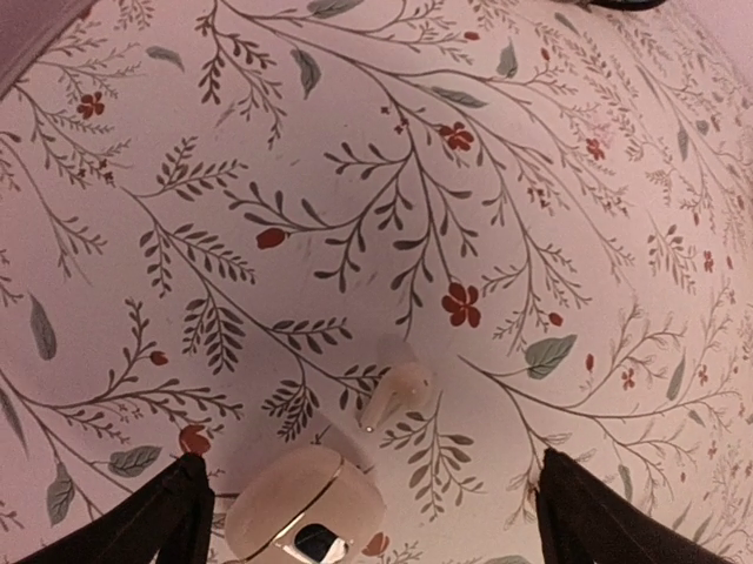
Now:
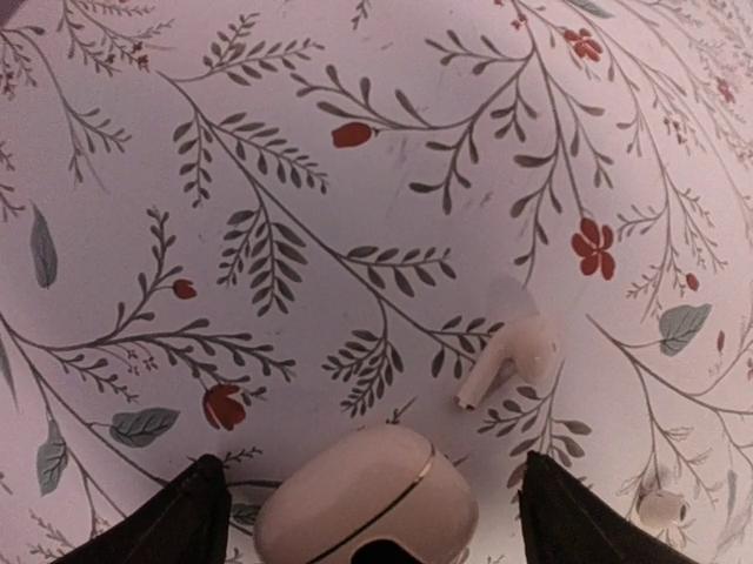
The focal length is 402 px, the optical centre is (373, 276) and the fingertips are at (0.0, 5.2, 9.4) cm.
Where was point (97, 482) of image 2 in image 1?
[99, 508]
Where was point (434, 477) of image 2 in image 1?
[344, 478]
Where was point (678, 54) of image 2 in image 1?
[547, 126]
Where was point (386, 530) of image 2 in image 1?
[315, 517]
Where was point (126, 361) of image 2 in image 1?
[118, 413]
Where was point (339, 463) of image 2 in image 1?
[279, 473]
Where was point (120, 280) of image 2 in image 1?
[109, 353]
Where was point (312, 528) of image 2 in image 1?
[263, 521]
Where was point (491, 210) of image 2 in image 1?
[376, 286]
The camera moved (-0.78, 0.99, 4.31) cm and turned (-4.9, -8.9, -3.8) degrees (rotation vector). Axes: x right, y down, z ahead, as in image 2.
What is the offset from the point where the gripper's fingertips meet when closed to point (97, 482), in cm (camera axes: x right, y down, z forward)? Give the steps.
Match in image 1: (99, 508)
Lens distortion: too large to triangulate
Estimated depth ≈ 9.1 cm
Right of the camera ≈ -8.3 cm
Down from the camera ≈ 6.2 cm
From the fingertips = (right, down, depth) − fingertips = (-8.3, 6.2, 9.1) − (0.0, 5.2, 9.4) = (-8.3, 1.0, -0.3) cm
Between the fingers? no
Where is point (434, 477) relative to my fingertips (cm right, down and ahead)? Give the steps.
Match in image 1: (344, 478)
Lens distortion: too large to triangulate
Estimated depth ≈ 8.2 cm
Right of the camera ≈ 1.4 cm
Down from the camera ≈ 4.5 cm
From the fingertips = (right, down, depth) − fingertips = (1.4, 4.5, 8.2) − (0.0, 5.2, 9.4) = (1.4, -0.7, -1.2) cm
Between the fingers? maybe
